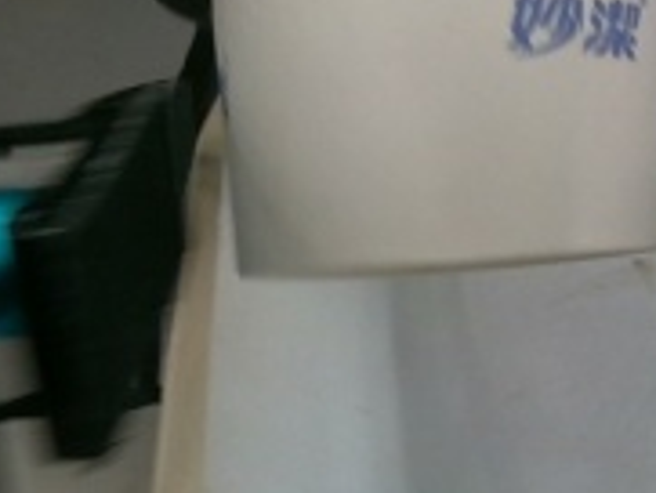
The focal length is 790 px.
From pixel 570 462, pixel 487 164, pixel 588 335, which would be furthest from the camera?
pixel 588 335

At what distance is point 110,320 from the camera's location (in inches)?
3.23

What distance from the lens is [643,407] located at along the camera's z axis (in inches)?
8.43

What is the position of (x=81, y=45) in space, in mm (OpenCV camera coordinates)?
(-557, -459, 1783)

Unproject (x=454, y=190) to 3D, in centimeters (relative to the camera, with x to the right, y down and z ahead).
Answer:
(1.3, -0.6, 7.8)

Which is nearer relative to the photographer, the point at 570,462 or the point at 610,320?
the point at 570,462

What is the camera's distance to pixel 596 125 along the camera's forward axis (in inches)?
3.13

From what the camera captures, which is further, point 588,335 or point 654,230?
point 588,335

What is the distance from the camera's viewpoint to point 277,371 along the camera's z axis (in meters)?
0.243

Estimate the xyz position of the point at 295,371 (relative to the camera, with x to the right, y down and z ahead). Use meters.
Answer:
(-0.009, 0.037, 0.242)

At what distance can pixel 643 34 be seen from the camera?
8.2cm

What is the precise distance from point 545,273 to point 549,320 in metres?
0.020

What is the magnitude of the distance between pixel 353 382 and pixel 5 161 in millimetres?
1361

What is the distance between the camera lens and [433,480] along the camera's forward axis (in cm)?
20.8

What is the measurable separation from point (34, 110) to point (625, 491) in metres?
1.565

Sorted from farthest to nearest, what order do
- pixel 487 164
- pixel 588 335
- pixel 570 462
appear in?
pixel 588 335 > pixel 570 462 > pixel 487 164

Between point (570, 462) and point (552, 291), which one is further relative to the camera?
point (552, 291)

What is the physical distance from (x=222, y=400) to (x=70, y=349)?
0.535ft

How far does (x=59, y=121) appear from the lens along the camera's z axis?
1533mm

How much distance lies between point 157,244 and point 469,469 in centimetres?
14.0

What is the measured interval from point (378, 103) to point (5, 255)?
3.9cm

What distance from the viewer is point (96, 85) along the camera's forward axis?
5.345 feet

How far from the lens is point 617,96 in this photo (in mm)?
80
